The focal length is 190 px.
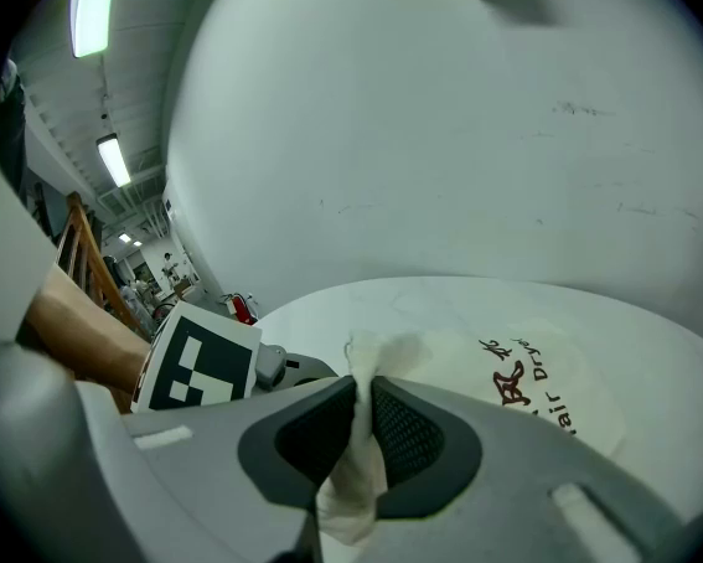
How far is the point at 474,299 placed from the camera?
305mm

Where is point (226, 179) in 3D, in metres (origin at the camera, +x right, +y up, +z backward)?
(-0.644, 0.518, -0.801)

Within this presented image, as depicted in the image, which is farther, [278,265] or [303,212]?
[278,265]

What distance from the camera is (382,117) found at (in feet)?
0.989

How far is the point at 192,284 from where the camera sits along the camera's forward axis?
11.247ft

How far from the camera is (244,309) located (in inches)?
71.40

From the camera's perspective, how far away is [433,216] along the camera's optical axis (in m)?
0.354

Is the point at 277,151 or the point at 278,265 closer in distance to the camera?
the point at 277,151

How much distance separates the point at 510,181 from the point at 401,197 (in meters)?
0.215

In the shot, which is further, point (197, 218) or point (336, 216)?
point (197, 218)

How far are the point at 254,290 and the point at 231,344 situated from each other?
4.723ft

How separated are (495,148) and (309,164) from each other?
17.57 inches

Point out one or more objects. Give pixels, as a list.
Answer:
- bag (517,368)

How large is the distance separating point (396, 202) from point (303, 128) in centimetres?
33.1

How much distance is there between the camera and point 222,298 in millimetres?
2620

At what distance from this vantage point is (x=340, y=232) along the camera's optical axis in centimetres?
53.7

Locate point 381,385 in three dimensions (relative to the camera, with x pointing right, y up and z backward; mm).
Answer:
(15, -56, -92)

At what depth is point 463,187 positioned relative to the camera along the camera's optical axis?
0.290 m
